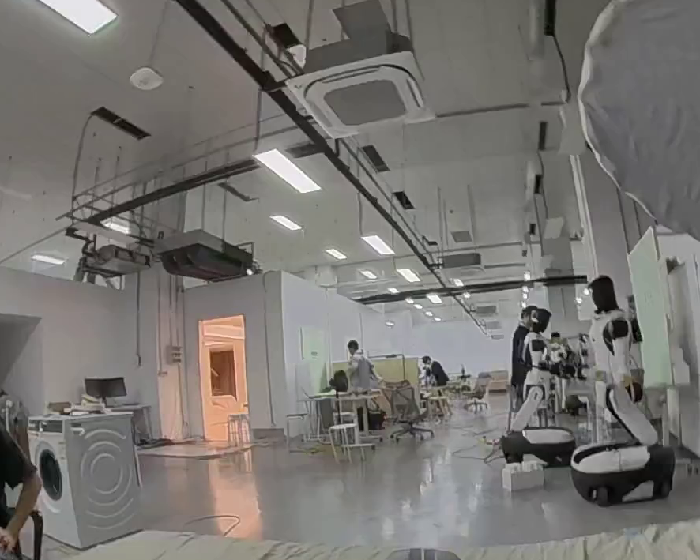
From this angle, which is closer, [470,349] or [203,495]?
[203,495]

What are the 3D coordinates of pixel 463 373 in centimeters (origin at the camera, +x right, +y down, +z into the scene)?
(189.3, 154.6, 721.3)

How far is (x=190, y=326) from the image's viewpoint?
819.2 centimetres

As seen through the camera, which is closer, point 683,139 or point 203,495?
point 683,139

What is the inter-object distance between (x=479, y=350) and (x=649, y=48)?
685.5 centimetres

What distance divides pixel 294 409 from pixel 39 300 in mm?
4839

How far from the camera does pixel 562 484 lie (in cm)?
303.5

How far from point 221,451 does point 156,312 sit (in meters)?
3.011

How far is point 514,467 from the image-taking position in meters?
3.163

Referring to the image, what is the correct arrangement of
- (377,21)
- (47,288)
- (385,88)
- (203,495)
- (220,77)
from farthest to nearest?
(47,288)
(220,77)
(377,21)
(203,495)
(385,88)

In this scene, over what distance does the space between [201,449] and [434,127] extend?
649.0cm

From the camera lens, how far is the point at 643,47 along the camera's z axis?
2.973 ft

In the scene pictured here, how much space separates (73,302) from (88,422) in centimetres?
569.0

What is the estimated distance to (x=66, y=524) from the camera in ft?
7.323

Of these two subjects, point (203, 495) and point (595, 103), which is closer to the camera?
point (595, 103)

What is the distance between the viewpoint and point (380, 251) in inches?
326.33

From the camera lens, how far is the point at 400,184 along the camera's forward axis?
8.826 metres

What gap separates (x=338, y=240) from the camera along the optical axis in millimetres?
8582

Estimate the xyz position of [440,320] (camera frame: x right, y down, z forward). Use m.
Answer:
(1.573, 0.690, 7.690)

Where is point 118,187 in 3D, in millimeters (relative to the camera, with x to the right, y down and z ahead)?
(-4460, -1898, 7962)

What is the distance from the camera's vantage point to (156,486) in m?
4.384

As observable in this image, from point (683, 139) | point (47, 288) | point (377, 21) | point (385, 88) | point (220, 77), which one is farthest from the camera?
point (47, 288)

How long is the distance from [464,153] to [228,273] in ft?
15.761
